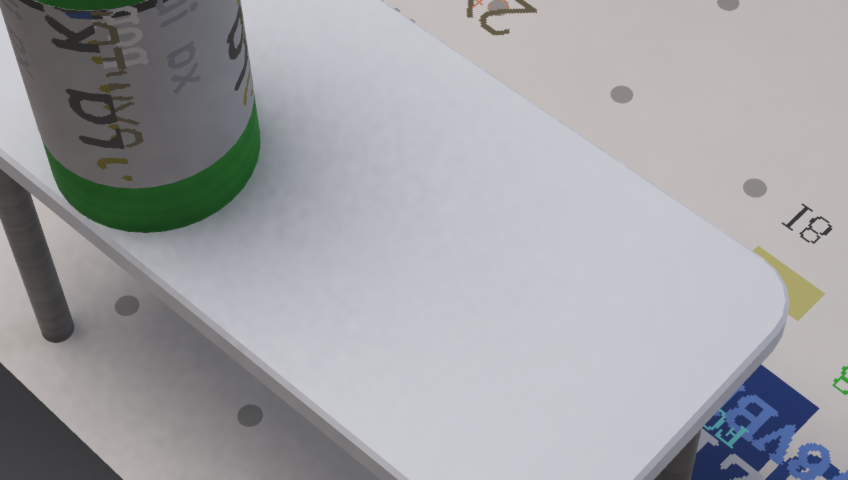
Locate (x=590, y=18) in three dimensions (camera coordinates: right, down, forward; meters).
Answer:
(0.047, -0.063, 0.521)

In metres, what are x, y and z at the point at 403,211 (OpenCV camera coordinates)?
(-0.004, -0.006, 0.364)

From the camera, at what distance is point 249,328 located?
13.73 inches

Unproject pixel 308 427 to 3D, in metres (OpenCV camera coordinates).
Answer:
(-0.028, 0.046, 0.447)

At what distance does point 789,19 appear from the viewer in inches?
20.44

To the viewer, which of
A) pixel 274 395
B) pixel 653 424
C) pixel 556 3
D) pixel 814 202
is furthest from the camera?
pixel 556 3

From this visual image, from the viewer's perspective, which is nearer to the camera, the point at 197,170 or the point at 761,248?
the point at 197,170

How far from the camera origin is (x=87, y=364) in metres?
0.459

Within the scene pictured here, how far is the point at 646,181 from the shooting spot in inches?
14.44

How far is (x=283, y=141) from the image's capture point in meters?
0.374

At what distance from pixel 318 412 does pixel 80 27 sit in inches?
3.27

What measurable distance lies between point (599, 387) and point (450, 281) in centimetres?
3.6

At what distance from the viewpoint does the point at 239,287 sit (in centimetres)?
35.4

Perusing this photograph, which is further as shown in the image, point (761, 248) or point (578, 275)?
point (761, 248)

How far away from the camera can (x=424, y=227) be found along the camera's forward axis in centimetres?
36.1

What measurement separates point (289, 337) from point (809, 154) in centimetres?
19.8

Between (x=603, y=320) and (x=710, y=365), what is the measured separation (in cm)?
2.2

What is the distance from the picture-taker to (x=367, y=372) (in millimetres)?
343

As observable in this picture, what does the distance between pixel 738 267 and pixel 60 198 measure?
13.5 cm

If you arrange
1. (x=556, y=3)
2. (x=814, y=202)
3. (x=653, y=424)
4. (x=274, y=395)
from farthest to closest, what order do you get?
(x=556, y=3)
(x=814, y=202)
(x=274, y=395)
(x=653, y=424)

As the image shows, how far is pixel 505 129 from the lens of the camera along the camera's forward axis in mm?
375

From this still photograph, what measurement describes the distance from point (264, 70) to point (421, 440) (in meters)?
0.094
